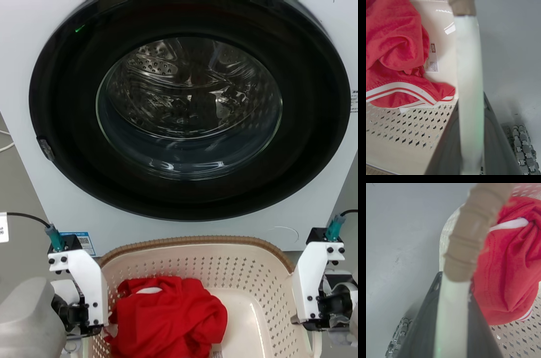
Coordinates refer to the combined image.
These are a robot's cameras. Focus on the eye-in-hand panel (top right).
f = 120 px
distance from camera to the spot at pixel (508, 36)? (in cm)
Around 38.4 centimetres
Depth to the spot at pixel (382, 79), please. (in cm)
Around 20.9 centimetres
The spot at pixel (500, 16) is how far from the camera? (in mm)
Around 378 millimetres
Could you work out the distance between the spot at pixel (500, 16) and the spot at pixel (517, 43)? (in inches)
Around 4.1 inches
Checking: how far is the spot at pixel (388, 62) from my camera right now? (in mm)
Around 199 millimetres
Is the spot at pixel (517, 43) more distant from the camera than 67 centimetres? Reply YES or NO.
NO
